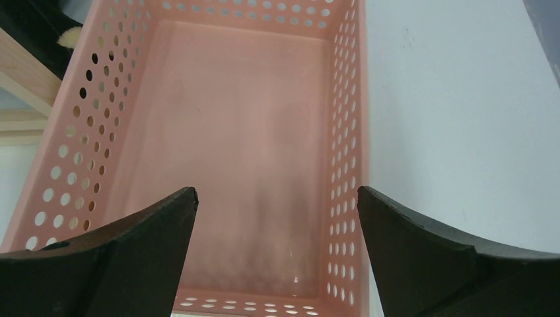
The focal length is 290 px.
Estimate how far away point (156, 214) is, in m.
0.10
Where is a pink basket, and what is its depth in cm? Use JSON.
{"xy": [212, 99], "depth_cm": 28.4}
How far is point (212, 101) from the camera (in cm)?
28.4
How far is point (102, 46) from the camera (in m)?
0.22
